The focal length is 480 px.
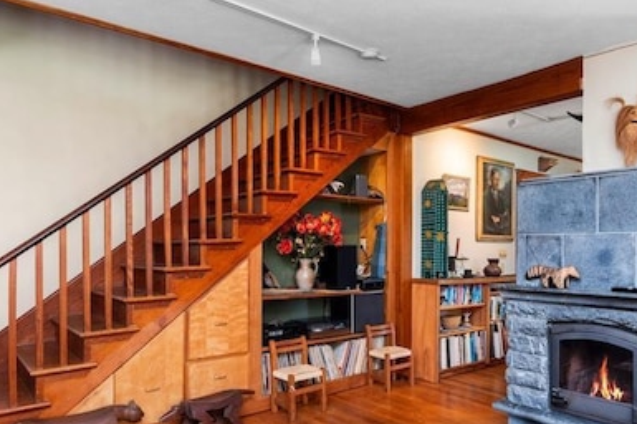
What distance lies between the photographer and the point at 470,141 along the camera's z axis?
210 inches

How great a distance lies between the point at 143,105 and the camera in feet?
14.1

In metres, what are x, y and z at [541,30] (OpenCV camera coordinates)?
(1.35, -1.08, 2.81)

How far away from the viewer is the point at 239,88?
4.70 m

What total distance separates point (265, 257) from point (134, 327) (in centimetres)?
139

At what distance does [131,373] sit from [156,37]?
7.12 ft

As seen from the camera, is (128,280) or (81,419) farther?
(128,280)

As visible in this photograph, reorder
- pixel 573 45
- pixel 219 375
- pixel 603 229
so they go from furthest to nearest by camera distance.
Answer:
pixel 219 375 → pixel 573 45 → pixel 603 229

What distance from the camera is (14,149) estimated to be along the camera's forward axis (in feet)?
12.5

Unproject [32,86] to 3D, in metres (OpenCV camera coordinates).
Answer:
(-2.03, -0.88, 3.92)

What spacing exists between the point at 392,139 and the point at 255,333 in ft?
7.47

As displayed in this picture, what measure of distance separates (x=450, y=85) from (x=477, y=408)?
2607mm

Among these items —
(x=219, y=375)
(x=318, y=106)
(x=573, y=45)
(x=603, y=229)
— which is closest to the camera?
(x=603, y=229)

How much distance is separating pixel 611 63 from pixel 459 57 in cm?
98

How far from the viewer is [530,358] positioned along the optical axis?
8.88ft

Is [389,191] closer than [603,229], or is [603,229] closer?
[603,229]

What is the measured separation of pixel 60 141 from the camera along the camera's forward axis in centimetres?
396

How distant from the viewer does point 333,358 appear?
13.6 feet

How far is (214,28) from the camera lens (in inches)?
123

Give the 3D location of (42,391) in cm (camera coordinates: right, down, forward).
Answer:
(-160, 107, 298)

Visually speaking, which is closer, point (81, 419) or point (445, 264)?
point (81, 419)

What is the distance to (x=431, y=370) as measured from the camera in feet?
14.1

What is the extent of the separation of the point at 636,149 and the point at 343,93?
93.2 inches
